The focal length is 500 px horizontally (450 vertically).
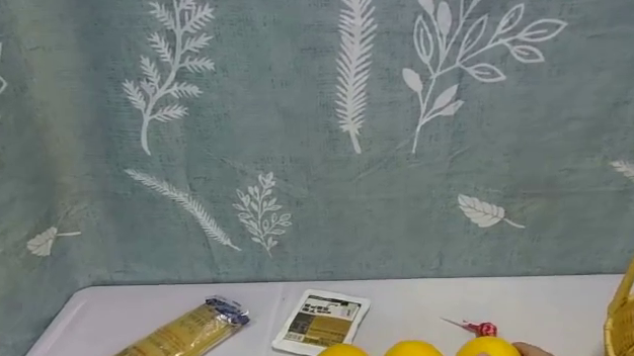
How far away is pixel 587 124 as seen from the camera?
0.59 m

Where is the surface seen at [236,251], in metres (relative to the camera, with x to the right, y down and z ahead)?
(-0.114, 0.118, 0.720)

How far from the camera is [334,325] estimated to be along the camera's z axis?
63.8 cm

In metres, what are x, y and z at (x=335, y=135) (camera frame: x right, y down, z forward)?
(0.024, -0.056, 0.606)

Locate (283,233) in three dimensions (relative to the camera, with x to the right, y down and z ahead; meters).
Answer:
(-0.044, 0.085, 0.693)

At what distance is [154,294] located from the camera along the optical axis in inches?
28.54

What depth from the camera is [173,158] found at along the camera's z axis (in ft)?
2.13

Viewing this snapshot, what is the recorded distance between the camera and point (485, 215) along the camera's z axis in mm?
663

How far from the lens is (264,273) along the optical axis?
737 mm

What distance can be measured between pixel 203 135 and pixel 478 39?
1.122ft

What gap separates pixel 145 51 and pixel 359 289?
435 mm

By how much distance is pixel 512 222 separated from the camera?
66.3 cm

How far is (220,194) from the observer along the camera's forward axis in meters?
0.67

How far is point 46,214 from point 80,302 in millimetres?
162

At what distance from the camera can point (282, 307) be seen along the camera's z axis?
689mm
